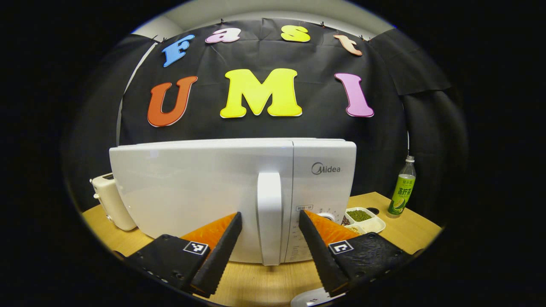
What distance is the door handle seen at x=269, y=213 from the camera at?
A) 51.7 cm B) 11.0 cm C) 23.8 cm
B) 11.0 cm
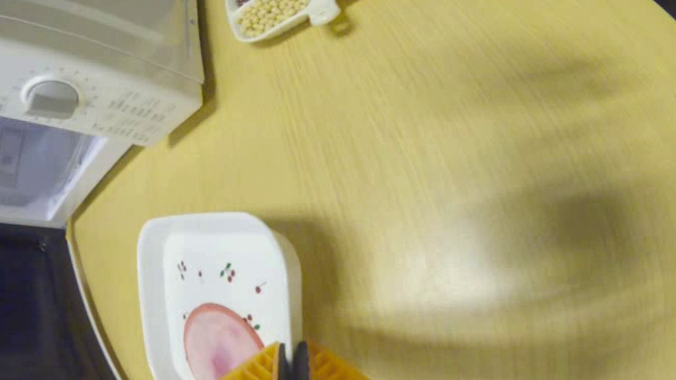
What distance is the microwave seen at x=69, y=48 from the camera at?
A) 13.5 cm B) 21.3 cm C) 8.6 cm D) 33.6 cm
A) 13.5 cm
